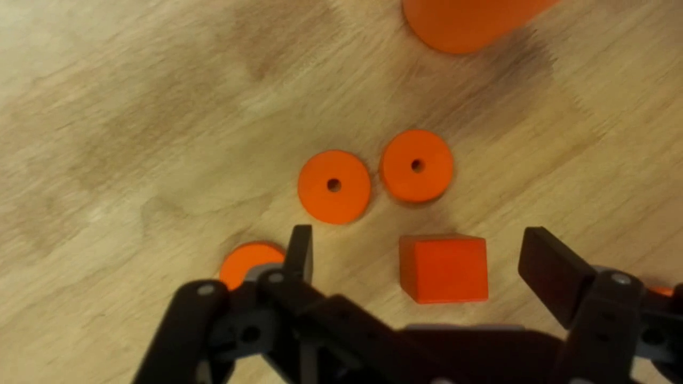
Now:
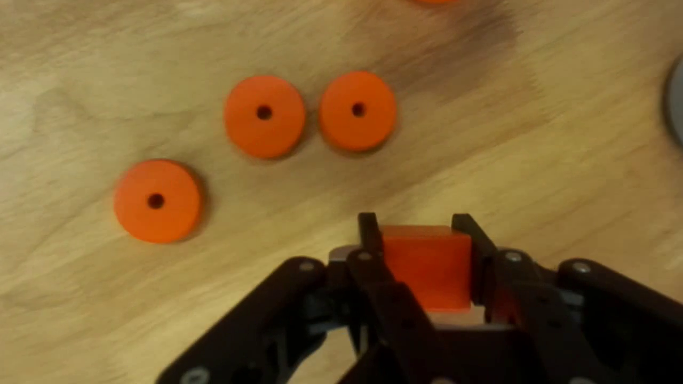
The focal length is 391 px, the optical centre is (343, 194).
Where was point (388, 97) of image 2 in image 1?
[442, 148]
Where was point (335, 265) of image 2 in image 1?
on the gripper
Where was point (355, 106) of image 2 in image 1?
[413, 163]
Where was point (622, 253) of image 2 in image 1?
out of view
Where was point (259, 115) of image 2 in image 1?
[329, 187]
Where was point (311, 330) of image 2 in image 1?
on the gripper
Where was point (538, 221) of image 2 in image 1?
[608, 236]
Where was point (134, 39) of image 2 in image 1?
[211, 140]
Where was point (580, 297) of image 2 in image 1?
on the gripper
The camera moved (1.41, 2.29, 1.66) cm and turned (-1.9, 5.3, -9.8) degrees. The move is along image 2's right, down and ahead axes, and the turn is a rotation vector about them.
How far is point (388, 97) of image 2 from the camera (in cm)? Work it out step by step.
Match in image 1: (442, 148)
Lens distortion: small
Without the rotation = (442, 148) rotated by (1.9, -5.3, 9.8) degrees = (412, 150)
Disparity in y = 150 - 97 = 53 px
Pixels from centre = 150 - 194 = -44 px
Depth = (focal length · move down - pixels from centre · move ahead) / disparity = (391 · 2.29 - (-44) · 1.66) / 53 = (895.39 - (-73.04)) / 53 = 968.43 / 53 = 18.3 cm
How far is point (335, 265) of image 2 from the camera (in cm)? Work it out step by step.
Match in image 1: it moves with the camera, so can't triangulate
Depth by eye ≈ 13.0 cm
